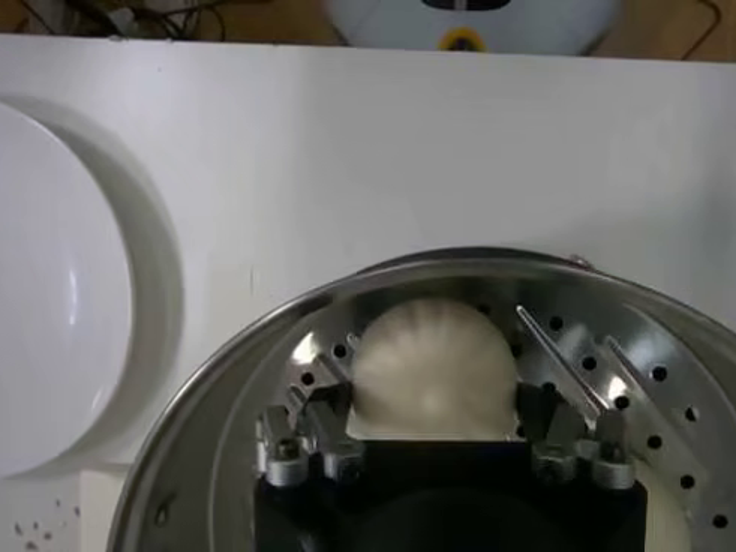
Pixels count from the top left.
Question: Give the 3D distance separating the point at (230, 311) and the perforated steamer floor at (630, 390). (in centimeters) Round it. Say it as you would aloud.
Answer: Thirty-one centimetres.

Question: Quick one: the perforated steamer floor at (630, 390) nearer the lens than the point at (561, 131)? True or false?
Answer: True.

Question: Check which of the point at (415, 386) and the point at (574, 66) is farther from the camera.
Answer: The point at (574, 66).

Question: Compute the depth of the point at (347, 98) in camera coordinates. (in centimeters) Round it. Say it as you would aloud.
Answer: Thirty-nine centimetres.

